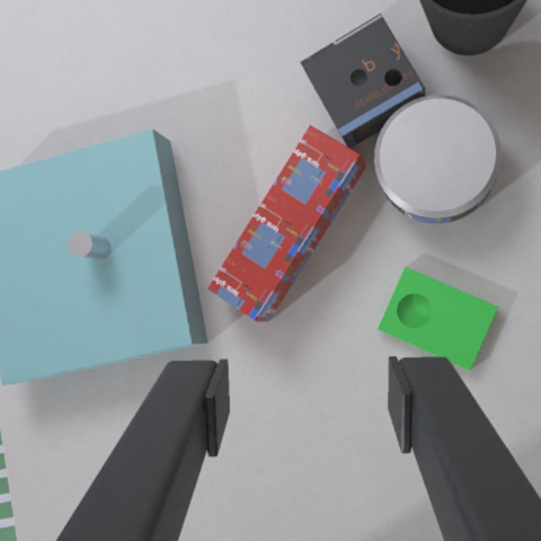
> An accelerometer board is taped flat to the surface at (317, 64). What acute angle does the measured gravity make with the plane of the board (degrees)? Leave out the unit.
90
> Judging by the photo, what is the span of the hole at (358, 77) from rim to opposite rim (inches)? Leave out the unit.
0.5
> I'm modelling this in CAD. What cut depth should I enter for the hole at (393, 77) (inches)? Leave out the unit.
0.6
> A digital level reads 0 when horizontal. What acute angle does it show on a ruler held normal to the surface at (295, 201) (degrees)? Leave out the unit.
90
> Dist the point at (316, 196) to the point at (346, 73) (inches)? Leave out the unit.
3.5
